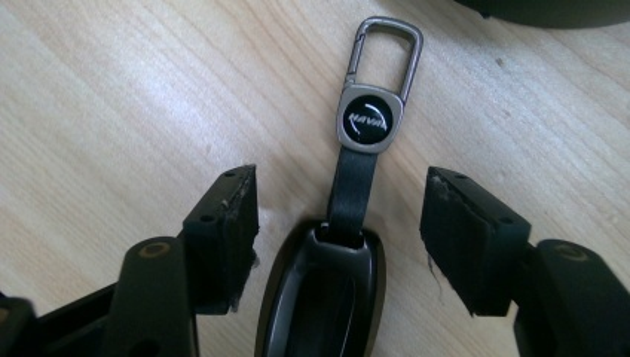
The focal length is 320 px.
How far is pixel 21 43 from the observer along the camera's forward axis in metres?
0.113

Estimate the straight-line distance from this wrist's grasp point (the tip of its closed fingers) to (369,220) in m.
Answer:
0.015

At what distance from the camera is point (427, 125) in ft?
0.362

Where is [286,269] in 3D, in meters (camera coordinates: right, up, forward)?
(-0.009, -0.030, 0.107)

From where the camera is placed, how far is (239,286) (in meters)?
0.079

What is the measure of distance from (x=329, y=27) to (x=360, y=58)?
0.047 ft

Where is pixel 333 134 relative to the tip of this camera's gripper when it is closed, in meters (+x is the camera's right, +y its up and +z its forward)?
(-0.002, 0.022, 0.000)

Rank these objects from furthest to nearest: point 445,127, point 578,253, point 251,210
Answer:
1. point 445,127
2. point 251,210
3. point 578,253

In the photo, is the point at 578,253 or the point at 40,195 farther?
the point at 40,195

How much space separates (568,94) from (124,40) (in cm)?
15.1

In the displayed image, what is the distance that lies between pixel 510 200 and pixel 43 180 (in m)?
0.172

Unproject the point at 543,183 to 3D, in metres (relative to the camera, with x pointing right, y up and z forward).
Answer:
(0.080, -0.002, 0.112)

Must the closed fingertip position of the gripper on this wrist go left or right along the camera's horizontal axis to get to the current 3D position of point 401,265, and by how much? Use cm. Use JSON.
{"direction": "right", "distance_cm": 2.4}

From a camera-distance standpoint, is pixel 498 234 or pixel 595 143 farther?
pixel 595 143

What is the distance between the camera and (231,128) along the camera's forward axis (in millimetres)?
114

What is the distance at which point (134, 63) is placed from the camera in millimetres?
112

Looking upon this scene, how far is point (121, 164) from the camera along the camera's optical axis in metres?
0.119

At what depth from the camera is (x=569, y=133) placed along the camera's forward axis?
10.8 centimetres

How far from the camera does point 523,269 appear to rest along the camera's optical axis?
2.57 inches

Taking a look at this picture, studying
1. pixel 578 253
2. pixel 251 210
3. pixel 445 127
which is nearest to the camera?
pixel 578 253

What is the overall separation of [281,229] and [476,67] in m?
0.087

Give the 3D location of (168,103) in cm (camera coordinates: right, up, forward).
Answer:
(-5.2, 2.6, 11.4)

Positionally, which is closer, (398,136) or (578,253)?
(578,253)

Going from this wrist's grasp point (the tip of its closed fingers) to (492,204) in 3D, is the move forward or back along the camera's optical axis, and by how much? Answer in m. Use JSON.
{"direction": "back", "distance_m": 0.040}

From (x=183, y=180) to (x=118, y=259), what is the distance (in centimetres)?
4.3

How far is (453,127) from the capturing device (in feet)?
0.360
